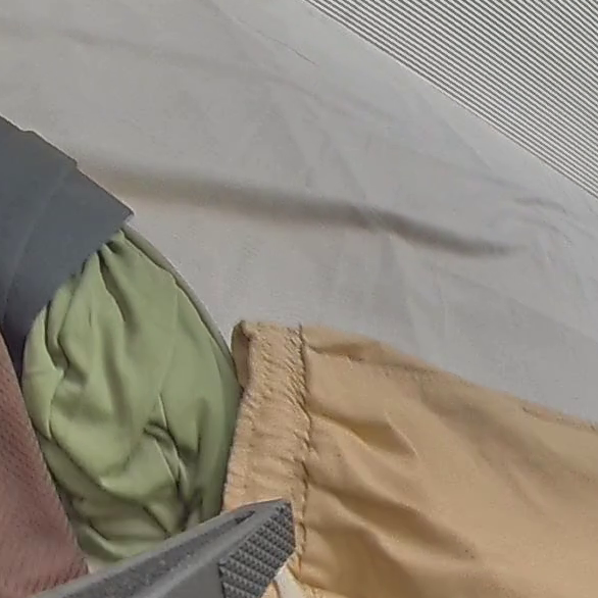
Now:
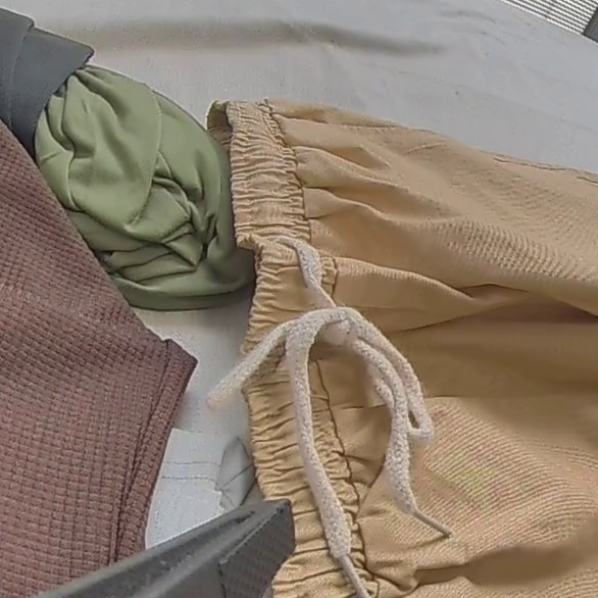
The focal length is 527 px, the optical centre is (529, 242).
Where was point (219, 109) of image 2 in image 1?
[246, 333]
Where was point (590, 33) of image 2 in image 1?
out of view
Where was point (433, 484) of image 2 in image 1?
out of view
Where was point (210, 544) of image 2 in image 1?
on the gripper
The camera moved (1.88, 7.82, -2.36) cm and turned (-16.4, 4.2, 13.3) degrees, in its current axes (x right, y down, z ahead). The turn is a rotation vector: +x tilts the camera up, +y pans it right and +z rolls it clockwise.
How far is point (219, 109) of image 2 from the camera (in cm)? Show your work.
In image 1: (246, 333)
Lens distortion: too large to triangulate
Estimated depth: about 24.6 cm
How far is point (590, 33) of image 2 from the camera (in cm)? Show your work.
In image 1: out of view, so can't triangulate
Estimated depth: about 150.0 cm
